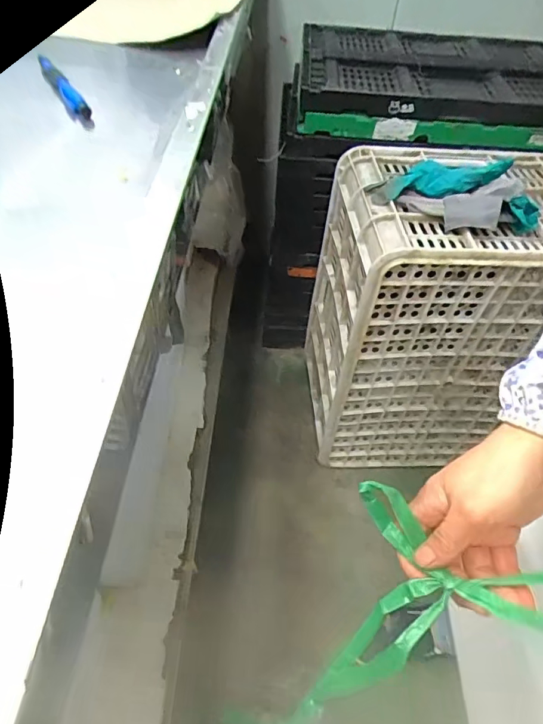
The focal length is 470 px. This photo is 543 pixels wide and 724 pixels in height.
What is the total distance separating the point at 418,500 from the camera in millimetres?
338

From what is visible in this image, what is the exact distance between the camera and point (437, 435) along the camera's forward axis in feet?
3.46

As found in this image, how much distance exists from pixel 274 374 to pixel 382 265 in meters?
0.67

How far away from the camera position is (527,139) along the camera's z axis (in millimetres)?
874

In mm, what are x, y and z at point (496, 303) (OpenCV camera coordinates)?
(355, -93, 745)

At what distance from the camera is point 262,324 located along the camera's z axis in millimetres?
1285

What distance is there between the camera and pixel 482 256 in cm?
65.5

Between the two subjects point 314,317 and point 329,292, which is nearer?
point 329,292

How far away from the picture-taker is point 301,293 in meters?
1.22

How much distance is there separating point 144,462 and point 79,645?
0.27m

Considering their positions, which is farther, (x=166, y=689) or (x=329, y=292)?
(x=329, y=292)

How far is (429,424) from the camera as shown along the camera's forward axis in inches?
39.82

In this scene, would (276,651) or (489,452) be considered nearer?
(489,452)

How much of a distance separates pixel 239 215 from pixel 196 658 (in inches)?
33.78

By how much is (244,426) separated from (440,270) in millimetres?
639

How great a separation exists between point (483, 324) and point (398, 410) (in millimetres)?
259

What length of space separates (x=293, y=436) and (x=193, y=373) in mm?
340

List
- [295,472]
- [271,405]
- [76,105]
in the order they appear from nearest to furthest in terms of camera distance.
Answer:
1. [76,105]
2. [295,472]
3. [271,405]

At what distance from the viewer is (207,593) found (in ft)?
2.72

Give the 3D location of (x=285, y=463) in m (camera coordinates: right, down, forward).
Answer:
(0.032, 0.234, 1.095)

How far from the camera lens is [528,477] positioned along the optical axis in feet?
0.98

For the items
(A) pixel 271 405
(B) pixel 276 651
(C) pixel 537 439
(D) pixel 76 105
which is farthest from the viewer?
(A) pixel 271 405

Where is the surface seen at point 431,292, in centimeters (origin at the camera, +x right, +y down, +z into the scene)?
(24.2, -10.5, 71.7)
